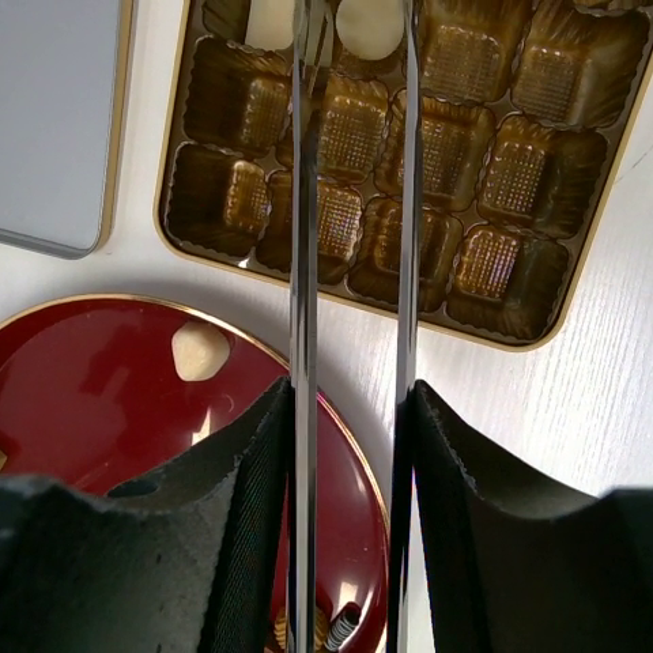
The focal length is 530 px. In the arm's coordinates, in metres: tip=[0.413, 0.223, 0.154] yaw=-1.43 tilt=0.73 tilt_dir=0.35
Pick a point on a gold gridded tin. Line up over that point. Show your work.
Gold gridded tin: at (536, 82)
Spot straight below the gripper: (404, 319)
Error right in the image ≈ 0.059 m
Error up in the image ≈ 0.112 m
Image right, in the arm's axes = (cos(yaw), sin(yaw)) = (cos(-1.43), sin(-1.43)) = (0.140, -0.990)
Image up, in the arm's axes = (-sin(yaw), cos(yaw)) = (0.990, 0.140)
Move = error right · image right + error up · image up = 0.059 · (0.140, -0.990) + 0.112 · (0.990, 0.140) = (0.119, -0.043) m
Goal = tip + move = (0.413, 0.223) + (0.119, -0.043) = (0.532, 0.180) m
Distance to move = √(0.119² + (-0.043)²) = 0.127 m
Lined up already (within 0.02 m)? 0.127 ≥ 0.02, so no
